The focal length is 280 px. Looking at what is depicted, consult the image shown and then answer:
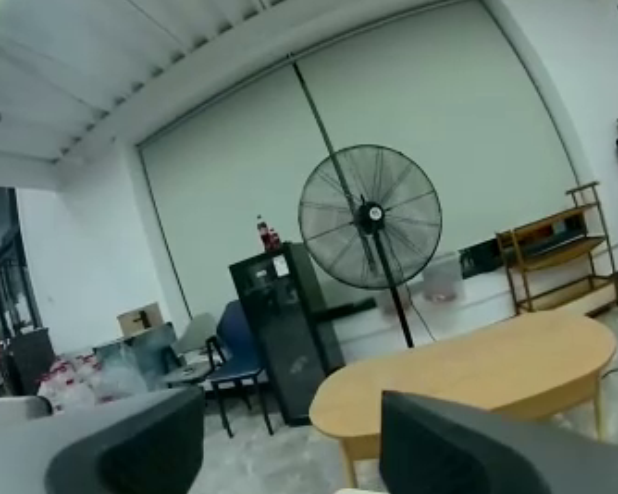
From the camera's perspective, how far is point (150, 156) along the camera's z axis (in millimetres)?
2520

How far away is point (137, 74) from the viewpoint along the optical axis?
2.008 m

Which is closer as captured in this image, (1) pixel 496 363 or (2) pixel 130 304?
(1) pixel 496 363

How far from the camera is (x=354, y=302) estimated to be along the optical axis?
7.068ft

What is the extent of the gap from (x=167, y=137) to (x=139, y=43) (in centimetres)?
93.5

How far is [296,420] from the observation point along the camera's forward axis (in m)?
1.506

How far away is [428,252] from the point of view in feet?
4.429

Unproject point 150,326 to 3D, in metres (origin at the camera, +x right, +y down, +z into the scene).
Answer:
(-1.460, 0.734, 2.292)

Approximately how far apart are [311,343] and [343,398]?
23.31 inches

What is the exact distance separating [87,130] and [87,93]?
1.995ft

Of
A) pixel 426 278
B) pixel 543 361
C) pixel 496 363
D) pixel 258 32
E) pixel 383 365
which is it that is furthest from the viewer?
pixel 258 32

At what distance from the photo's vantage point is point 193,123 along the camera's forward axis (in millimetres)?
2392

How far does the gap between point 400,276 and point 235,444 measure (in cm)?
141.2

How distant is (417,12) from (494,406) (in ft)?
9.070

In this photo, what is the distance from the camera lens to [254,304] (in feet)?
5.018

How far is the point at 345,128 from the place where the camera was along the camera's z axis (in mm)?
2109

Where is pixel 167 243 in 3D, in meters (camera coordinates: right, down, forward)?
(-1.370, -0.044, 2.512)

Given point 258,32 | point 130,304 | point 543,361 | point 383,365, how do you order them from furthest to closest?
point 130,304, point 258,32, point 383,365, point 543,361

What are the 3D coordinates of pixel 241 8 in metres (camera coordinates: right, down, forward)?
(-0.502, -1.905, 1.804)

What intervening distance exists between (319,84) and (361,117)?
466 mm

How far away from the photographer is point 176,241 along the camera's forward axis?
2.485m

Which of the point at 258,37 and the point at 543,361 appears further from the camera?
the point at 258,37

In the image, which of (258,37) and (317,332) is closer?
(317,332)
